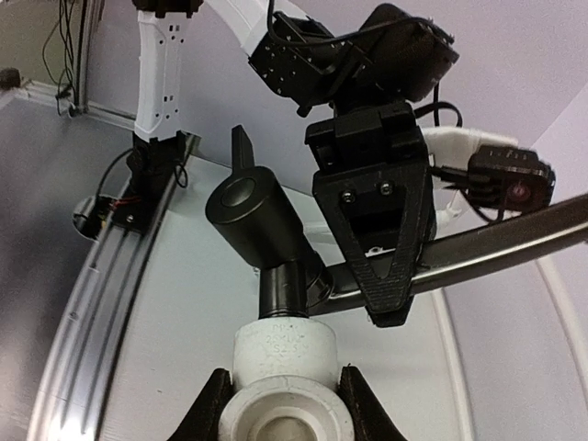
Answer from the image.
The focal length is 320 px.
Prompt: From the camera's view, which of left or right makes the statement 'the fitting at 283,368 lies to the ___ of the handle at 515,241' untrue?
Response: Right

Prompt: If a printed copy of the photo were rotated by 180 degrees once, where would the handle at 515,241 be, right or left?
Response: Left

